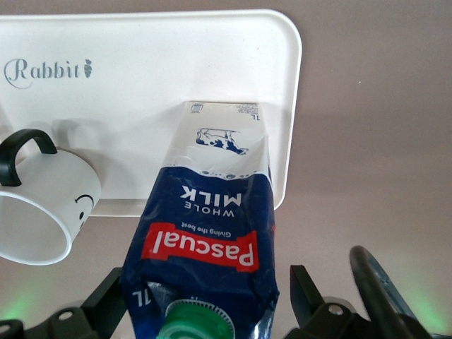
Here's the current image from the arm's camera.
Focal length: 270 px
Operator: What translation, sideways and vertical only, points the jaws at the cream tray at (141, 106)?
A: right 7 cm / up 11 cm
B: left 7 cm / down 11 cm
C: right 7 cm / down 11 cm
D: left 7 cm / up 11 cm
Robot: D
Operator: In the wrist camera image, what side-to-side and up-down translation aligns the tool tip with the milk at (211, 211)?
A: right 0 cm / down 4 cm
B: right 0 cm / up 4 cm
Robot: B
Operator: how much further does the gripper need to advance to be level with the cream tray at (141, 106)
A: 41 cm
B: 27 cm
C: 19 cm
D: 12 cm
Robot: D
